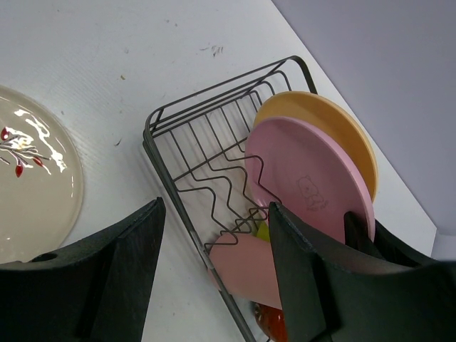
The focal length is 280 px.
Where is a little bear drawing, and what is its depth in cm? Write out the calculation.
Location: (309, 190)
Endpoints: (303, 177), (315, 203)
Span in pixels = √((315 - 303)² + (203 - 177)²) = 29 px
Actual span ≈ 3.3 cm
Depth = focal length × actual span / span in pixels = 280 × 3.3 / 29 = 31.9 cm
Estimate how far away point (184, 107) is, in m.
0.406
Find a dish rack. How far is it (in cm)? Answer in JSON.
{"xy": [195, 135], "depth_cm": 41.1}
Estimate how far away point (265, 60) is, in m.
0.494
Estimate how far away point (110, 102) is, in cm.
35.0
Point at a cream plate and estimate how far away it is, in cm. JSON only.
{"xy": [41, 183], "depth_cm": 30.5}
